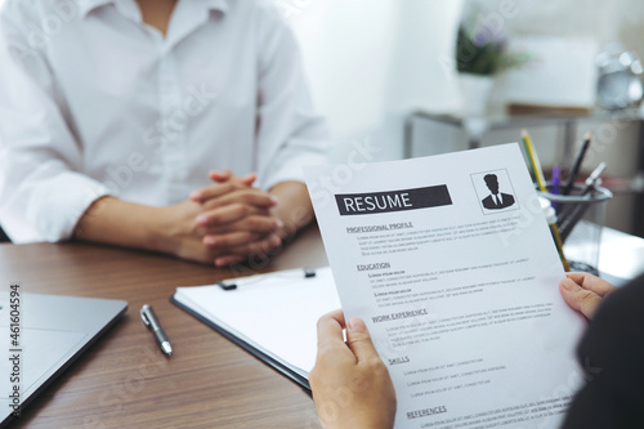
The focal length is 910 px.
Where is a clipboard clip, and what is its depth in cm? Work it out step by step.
Location: (242, 281)
Edges: (217, 285), (314, 271)
Span in pixels = sqrt((314 - 217)^2 + (285 - 271)^2) = 98 px
Actual span: about 10.9 cm
Depth = focal length * actual span / span in pixels = 910 * 10.9 / 98 = 101.2 cm
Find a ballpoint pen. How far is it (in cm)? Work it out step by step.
Location: (582, 208)
Edges: (562, 238), (603, 161)
Span in pixels = sqrt((603 - 562)^2 + (238 - 161)^2) = 87 px
Actual span: about 9.7 cm
Depth = focal length * actual span / span in pixels = 910 * 9.7 / 87 = 101.5 cm
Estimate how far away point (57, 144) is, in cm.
132.2
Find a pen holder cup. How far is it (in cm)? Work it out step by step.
Location: (581, 224)
Edges: (577, 186), (585, 271)
Span in pixels = sqrt((585 - 577)^2 + (271 - 186)^2) = 85 px
Actual span: about 9.4 cm
Depth = focal length * actual span / span in pixels = 910 * 9.4 / 85 = 100.6 cm
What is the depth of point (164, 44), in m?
1.412
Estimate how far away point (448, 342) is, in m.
0.776
